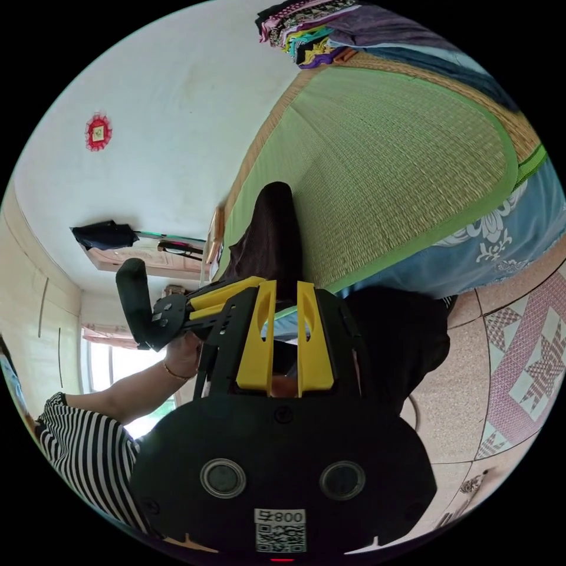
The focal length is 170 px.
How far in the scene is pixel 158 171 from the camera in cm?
113.0

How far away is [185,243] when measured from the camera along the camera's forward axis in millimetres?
2270

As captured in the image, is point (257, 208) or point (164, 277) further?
point (164, 277)

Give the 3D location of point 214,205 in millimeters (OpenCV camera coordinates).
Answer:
(-882, -1013, 1779)

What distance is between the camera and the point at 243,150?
1.180 meters

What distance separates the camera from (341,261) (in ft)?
1.076

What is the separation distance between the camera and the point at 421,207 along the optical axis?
19.0cm

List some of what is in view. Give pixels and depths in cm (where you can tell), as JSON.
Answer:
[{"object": "pants", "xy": [272, 229], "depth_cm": 42.4}, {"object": "patterned tile floor", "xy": [519, 354]}]

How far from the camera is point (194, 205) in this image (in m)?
1.707

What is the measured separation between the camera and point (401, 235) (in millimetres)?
223

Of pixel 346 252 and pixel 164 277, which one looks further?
pixel 164 277

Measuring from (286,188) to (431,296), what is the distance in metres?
0.497

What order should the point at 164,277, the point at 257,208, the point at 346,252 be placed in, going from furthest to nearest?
the point at 164,277 → the point at 257,208 → the point at 346,252

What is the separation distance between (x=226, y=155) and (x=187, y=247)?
1.584 metres

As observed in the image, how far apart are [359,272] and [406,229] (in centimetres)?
11.3

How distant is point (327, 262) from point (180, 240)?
2.629 metres

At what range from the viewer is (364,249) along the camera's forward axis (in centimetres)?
28.3

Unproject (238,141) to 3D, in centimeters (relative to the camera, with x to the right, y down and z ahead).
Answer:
(-41.8, -127.6, 107.5)
